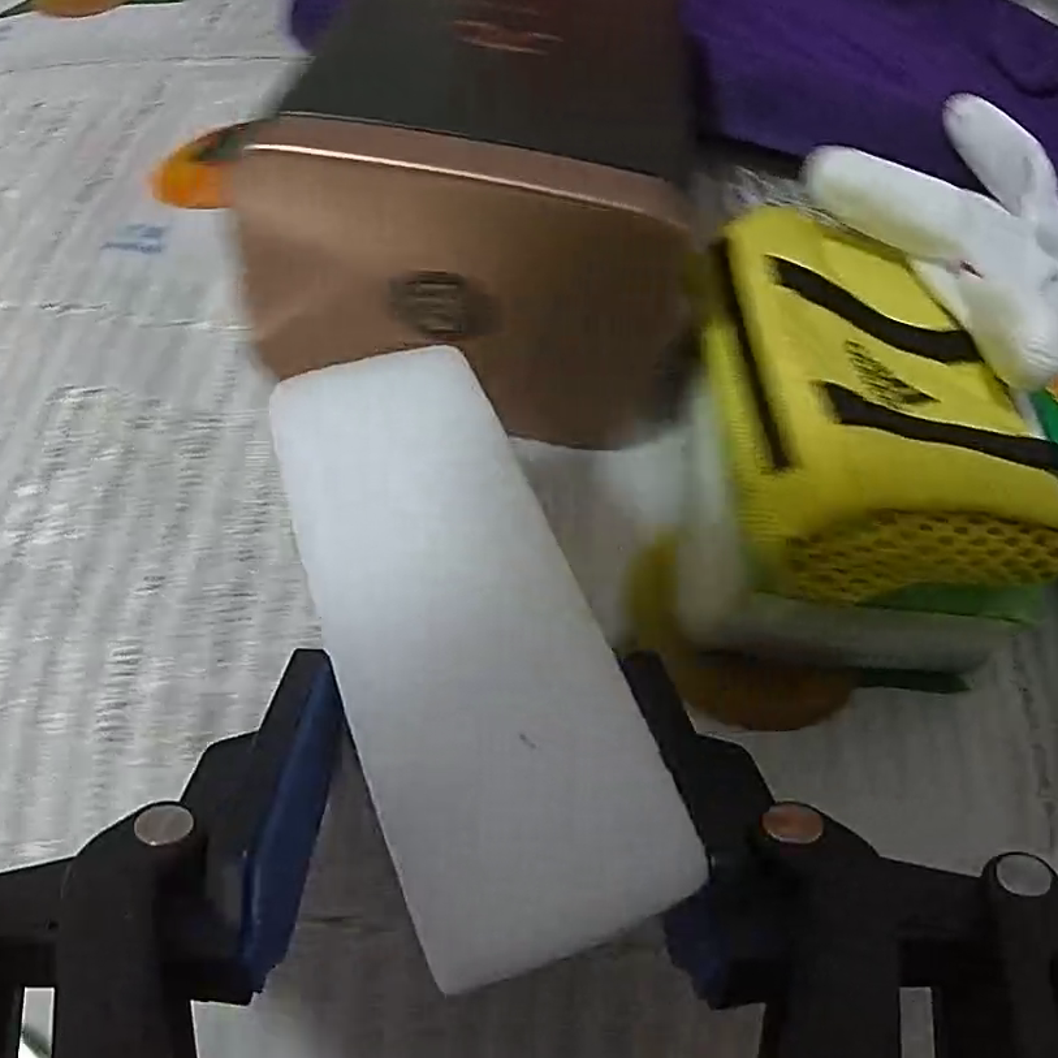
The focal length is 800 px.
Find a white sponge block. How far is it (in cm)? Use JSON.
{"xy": [535, 825], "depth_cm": 7.4}
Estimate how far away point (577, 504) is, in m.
0.159
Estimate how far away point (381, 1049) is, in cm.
10.0
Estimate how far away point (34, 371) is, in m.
0.165
